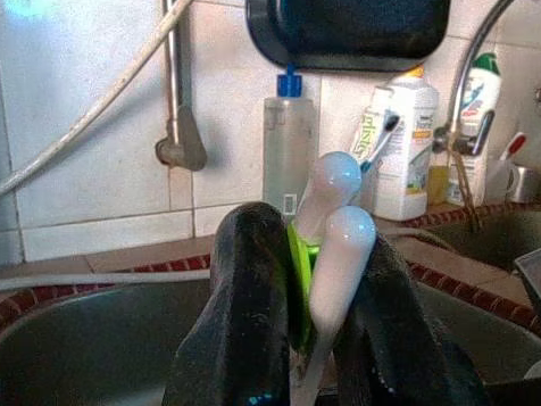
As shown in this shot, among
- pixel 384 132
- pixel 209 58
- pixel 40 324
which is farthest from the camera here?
pixel 384 132

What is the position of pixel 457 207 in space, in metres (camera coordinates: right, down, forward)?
(0.310, 0.008, 0.758)

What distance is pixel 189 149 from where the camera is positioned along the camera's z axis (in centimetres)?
47.9

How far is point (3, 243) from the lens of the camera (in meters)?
0.463

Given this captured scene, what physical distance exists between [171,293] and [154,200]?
0.124 metres

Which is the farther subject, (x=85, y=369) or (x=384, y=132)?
(x=384, y=132)

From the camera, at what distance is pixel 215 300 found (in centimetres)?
7.1

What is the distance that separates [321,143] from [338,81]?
0.295 feet

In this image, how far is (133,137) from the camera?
515 mm

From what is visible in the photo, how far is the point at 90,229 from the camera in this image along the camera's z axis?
50.8 centimetres

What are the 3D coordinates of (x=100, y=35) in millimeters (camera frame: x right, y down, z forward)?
(-176, -173, 481)

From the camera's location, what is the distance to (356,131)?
2.230ft

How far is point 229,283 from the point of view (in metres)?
0.072

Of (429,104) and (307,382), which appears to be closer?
(307,382)

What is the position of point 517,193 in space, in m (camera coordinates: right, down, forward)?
(0.445, -0.016, 0.820)

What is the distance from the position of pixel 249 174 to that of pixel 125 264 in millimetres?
201

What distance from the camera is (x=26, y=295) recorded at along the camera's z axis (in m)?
0.409

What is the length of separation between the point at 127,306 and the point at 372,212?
38.5 centimetres

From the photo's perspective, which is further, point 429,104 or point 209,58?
point 429,104

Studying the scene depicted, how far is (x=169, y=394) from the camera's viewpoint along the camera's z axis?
6.1 cm

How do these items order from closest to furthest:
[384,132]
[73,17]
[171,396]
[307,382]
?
1. [171,396]
2. [307,382]
3. [73,17]
4. [384,132]

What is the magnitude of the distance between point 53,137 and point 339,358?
1.541ft
